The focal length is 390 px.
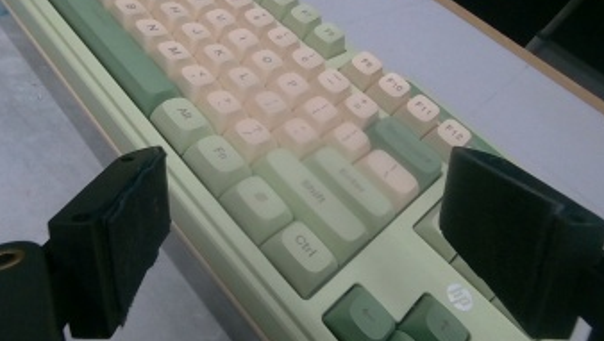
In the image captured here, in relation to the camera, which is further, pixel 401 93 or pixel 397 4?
pixel 397 4

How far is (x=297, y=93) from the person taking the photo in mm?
181

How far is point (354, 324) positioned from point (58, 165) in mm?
128

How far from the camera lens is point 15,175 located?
141mm

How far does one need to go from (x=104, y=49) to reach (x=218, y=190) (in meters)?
0.085

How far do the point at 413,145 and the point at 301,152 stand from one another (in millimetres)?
54

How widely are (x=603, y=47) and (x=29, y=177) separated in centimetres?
170.2

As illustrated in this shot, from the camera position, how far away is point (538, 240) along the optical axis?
0.247ft

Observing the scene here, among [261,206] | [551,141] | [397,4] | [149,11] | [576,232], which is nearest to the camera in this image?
[576,232]

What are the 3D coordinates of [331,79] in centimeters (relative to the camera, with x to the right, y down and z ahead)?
(1.4, -4.5, 19.2)

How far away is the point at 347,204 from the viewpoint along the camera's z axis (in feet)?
0.506

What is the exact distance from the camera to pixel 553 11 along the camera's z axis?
55.33 inches

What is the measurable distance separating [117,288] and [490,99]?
318 mm

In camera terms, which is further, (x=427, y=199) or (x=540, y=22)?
(x=540, y=22)

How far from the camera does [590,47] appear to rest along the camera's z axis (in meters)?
1.380

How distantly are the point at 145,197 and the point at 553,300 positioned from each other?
0.081 m

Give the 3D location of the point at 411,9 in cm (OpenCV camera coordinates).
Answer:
(10.6, -15.7, 38.1)

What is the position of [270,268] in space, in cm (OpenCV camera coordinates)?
(-1.1, 3.3, 13.1)

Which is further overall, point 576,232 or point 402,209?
point 402,209

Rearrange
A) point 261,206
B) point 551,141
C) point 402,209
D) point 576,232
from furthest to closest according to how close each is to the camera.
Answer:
point 551,141
point 402,209
point 261,206
point 576,232

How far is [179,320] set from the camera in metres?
0.132

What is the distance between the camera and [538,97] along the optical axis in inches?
13.62

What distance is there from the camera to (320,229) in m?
0.142
